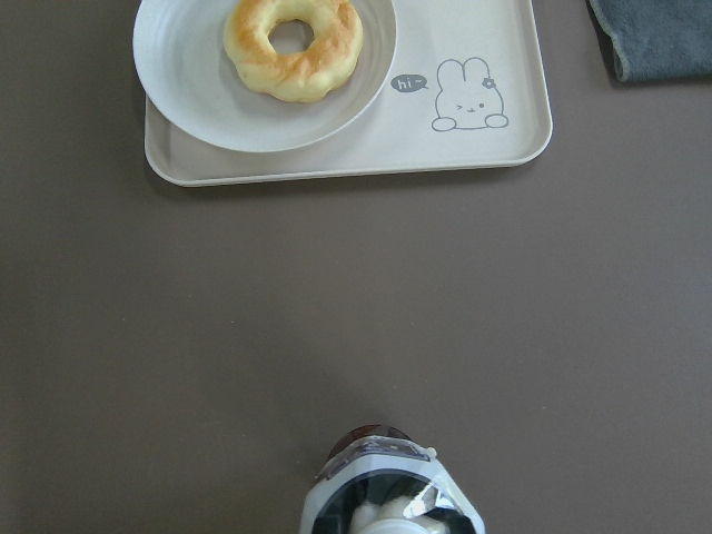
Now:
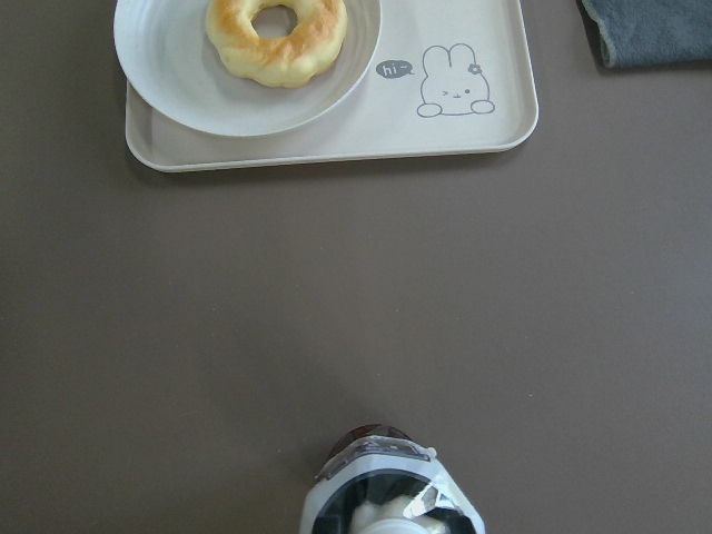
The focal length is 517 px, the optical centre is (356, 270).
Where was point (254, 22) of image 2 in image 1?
[270, 38]
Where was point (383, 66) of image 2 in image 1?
[397, 80]
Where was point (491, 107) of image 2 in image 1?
[505, 121]
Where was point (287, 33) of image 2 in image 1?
[304, 49]
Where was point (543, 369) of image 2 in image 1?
[557, 383]
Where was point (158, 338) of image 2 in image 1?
[178, 351]
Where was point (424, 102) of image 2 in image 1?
[438, 117]
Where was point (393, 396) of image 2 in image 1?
[409, 409]
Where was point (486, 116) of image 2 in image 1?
[500, 130]
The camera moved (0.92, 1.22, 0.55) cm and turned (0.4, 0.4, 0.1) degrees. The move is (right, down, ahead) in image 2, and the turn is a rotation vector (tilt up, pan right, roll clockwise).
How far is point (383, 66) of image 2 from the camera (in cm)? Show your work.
Match in image 1: (397, 80)
Lens distortion: small
Without the rotation = (397, 80) rotated by (-0.4, -0.4, -0.1) degrees = (393, 84)
Parallax in y = 84 − 66 = 18 px
Pixels from centre = 84 − 270 = -186 px
Depth = (focal length × move down − pixels from centre × move ahead) ÷ parallax = (517 × 1.22 − (-186) × 0.55) ÷ 18 = (630.74 − (-102.3)) ÷ 18 = 733.04 ÷ 18 = 40.7 cm
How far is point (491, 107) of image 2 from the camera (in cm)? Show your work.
Match in image 1: (505, 121)
Lens distortion: small
Without the rotation = (505, 121) rotated by (-0.4, -0.4, -0.1) degrees = (501, 125)
Parallax in y = 125 − 107 = 18 px
Pixels from centre = 125 − 270 = -145 px
Depth = (focal length × move down − pixels from centre × move ahead) ÷ parallax = (517 × 1.22 − (-145) × 0.55) ÷ 18 = (630.74 − (-79.75)) ÷ 18 = 710.49 ÷ 18 = 39.5 cm
